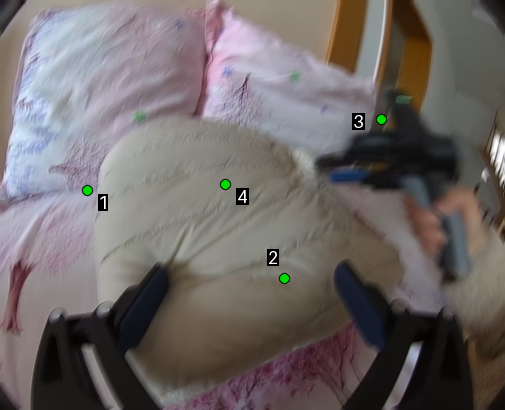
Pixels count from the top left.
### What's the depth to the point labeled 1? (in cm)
The camera is separated from the point labeled 1 by 25.2 centimetres.

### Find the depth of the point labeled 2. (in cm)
In camera coordinates, the point labeled 2 has a depth of 9.8 centimetres.

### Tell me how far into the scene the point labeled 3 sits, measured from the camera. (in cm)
As far as I can tell, the point labeled 3 is 136.8 centimetres from the camera.

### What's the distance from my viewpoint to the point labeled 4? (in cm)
The point labeled 4 appears at a camera distance of 12.7 centimetres.

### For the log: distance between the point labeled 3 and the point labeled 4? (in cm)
A string stretched from the point labeled 3 to the point labeled 4 would measure 181.3 centimetres.

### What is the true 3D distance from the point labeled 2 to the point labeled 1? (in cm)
The distance separating the point labeled 2 and the point labeled 1 is roughly 32.8 centimetres.

